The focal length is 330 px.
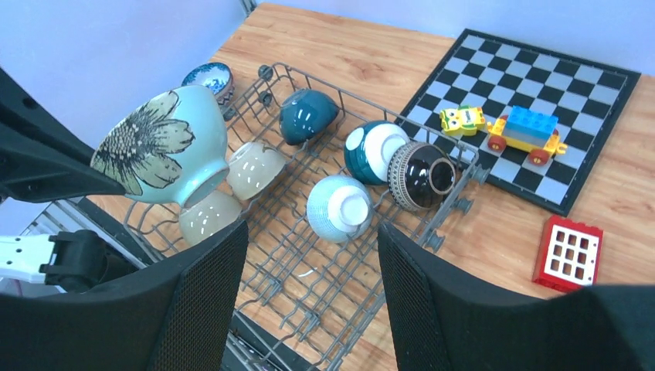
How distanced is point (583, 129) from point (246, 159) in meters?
0.562

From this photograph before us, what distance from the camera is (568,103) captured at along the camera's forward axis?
0.571 m

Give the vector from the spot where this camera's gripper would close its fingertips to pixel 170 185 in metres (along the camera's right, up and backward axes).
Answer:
(-0.112, 0.018, -0.103)

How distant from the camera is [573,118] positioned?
1.820 ft

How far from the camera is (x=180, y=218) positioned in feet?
1.794

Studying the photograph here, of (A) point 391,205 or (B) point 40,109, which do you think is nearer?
(B) point 40,109

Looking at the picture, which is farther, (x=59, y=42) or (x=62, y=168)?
(x=59, y=42)

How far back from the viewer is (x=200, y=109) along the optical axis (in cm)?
24.2

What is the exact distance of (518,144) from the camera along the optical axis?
528mm

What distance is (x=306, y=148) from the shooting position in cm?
66.8

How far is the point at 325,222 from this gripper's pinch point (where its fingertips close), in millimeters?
356

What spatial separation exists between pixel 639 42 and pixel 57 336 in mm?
806

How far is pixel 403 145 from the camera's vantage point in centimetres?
52.3

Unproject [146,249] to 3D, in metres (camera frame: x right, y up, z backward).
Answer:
(-0.337, -0.124, -0.625)

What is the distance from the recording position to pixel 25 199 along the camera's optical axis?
0.824 ft

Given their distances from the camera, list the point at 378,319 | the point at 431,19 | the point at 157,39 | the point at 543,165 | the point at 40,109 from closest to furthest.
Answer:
1. the point at 40,109
2. the point at 378,319
3. the point at 543,165
4. the point at 431,19
5. the point at 157,39

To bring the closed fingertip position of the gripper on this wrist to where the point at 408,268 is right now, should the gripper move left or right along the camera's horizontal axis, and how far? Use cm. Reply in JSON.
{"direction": "right", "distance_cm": 2.9}

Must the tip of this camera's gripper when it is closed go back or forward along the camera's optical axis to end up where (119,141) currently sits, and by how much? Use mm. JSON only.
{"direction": "forward", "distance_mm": 82}

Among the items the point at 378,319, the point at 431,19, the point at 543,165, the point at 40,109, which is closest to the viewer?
the point at 40,109

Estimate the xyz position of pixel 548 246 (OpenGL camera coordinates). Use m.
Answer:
(0.313, -0.087, -0.459)

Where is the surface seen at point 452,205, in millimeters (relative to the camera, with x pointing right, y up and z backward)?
(198, -34, -515)

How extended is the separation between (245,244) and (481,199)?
49.8 centimetres

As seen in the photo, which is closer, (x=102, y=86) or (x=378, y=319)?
(x=378, y=319)

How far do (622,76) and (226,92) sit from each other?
75.3cm

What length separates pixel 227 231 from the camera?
0.406 ft

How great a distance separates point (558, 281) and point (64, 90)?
95.8 cm

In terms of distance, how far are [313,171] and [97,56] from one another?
54.9 cm
